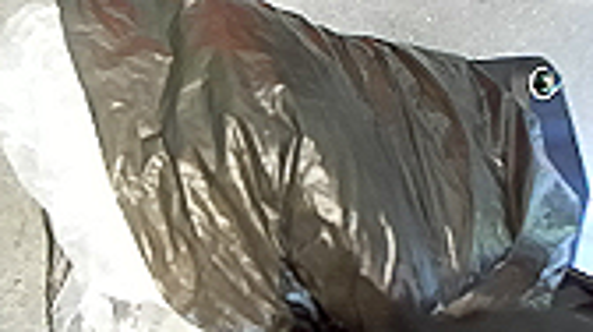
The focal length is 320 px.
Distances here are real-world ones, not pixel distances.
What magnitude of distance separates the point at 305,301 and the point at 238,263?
3.0 centimetres

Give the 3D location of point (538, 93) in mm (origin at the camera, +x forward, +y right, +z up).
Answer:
(534, 403, 120)

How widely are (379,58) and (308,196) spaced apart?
0.081 meters

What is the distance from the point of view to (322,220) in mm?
120

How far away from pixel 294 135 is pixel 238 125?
0.075 feet

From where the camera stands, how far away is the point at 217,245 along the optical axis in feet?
0.402

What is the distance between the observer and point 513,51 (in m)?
0.891

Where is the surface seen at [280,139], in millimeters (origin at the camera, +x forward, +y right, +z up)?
(125, -6, 10)

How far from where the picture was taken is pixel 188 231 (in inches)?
4.88

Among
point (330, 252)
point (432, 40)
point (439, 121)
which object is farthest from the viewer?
point (432, 40)

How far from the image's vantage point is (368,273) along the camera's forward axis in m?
0.119

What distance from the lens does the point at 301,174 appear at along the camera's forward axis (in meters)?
0.123

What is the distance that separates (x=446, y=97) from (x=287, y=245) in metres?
0.105

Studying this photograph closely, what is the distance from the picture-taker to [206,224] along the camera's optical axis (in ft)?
0.404

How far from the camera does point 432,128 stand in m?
0.146

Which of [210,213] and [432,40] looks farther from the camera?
[432,40]

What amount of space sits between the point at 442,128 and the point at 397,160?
3.5cm

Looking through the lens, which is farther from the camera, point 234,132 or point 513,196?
point 513,196

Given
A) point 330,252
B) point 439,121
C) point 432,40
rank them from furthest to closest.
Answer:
point 432,40
point 439,121
point 330,252

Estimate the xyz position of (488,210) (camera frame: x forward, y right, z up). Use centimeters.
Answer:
(14.0, 8.4, -1.9)

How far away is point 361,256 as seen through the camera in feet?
0.392

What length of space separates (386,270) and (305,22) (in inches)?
4.60

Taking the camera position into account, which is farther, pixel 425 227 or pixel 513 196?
pixel 513 196
